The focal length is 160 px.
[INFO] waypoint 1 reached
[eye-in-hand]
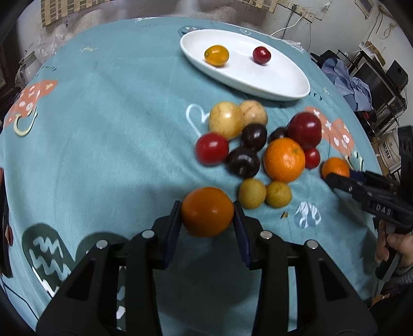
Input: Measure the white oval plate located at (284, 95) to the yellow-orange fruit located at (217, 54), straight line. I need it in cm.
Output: It's about 11.8 cm.
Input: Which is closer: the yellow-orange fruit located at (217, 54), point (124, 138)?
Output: I'd say point (124, 138).
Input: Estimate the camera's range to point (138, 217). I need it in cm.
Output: 11.7 cm from the camera.
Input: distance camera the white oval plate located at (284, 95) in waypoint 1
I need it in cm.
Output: Close to 18.1 cm.
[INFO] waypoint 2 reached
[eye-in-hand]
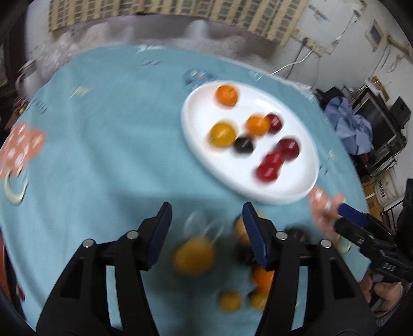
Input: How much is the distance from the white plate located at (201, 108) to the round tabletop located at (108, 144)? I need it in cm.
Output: The distance is about 15.9 cm.
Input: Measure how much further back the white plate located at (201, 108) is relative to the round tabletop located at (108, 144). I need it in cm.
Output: 7.4 cm more distance.
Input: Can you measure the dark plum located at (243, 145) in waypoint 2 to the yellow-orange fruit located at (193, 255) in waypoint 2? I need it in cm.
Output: ~15.4 cm
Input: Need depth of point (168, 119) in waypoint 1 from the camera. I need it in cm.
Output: About 16.5 cm.
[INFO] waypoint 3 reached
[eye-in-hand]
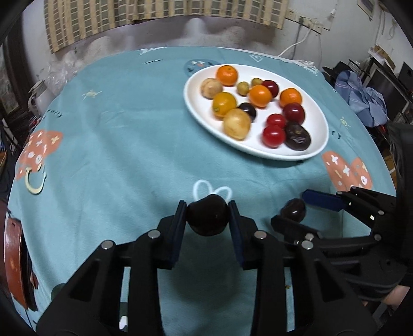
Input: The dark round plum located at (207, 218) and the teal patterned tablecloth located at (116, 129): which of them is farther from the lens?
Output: the teal patterned tablecloth
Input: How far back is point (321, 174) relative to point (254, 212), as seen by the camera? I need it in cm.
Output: Around 3.0 cm, I think.
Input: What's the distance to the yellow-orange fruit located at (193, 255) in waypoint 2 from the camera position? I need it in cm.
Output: 12.7 cm, roughly.
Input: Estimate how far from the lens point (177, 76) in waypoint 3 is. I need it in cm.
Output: It's about 29.4 cm away.
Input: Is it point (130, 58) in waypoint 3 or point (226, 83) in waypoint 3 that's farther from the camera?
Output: Point (130, 58) in waypoint 3 is further away.
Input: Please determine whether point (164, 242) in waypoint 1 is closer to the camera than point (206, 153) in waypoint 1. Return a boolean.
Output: True
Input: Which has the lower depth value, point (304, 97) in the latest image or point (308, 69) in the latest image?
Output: Looks like point (304, 97) in the latest image.
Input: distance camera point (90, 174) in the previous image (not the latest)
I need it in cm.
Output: Approximately 15.5 cm.
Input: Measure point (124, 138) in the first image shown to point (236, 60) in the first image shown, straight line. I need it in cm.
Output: Approximately 24.8 cm.
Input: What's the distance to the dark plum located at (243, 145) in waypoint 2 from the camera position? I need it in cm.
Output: Looks like 21.6 cm.
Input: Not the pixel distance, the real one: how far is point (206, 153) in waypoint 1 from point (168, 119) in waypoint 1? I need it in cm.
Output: Best guess: 6.6 cm.
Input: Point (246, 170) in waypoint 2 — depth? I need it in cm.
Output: That's 22.1 cm.
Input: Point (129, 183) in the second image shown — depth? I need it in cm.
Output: The depth is 16.8 cm.
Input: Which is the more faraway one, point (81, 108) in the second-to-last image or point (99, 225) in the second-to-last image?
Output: Point (81, 108) in the second-to-last image is the farther one.
